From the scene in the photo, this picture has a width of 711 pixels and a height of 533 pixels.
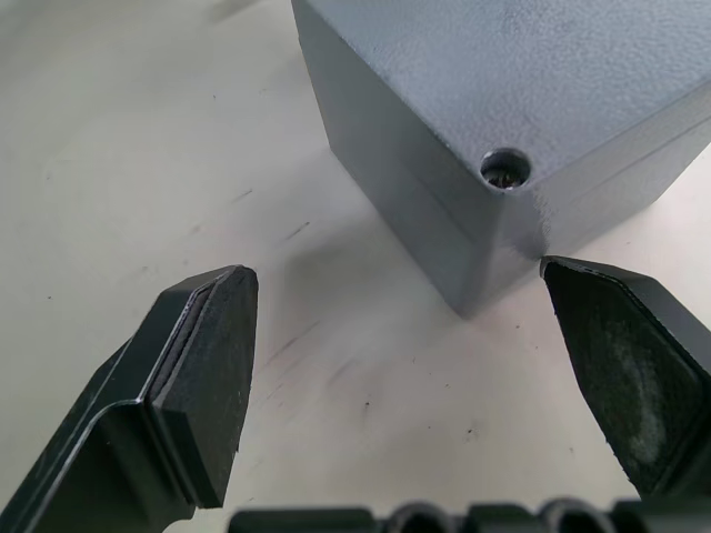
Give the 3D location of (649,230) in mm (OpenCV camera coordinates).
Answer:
(83, -9, 121)

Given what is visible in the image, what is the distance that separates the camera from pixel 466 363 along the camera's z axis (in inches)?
4.56

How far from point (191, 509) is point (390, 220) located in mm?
88

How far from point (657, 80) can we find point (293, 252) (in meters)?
0.10

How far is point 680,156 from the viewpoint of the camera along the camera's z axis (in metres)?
0.10

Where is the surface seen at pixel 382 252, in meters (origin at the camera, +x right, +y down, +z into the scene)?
(0.008, -0.003, 0.135)

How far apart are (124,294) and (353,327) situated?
0.07 metres

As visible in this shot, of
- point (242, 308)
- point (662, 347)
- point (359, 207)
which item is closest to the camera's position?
point (662, 347)

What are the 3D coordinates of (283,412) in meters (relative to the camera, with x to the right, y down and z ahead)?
(-0.019, 0.040, 0.117)

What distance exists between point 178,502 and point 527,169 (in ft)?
0.25

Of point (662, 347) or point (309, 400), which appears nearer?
point (662, 347)

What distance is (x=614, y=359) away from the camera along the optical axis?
0.247ft

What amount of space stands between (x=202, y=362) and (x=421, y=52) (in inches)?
2.64

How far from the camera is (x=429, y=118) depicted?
0.245 feet

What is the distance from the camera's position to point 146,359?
0.201 feet

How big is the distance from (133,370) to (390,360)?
0.07 meters

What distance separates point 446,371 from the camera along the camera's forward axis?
11.6 cm

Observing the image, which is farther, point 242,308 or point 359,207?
point 359,207

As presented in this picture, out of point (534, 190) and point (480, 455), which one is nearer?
point (534, 190)

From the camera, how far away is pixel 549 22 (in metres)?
0.08

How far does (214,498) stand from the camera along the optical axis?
0.224 ft

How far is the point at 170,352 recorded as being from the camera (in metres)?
0.06

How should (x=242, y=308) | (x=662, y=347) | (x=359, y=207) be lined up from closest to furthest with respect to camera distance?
(x=662, y=347) < (x=242, y=308) < (x=359, y=207)
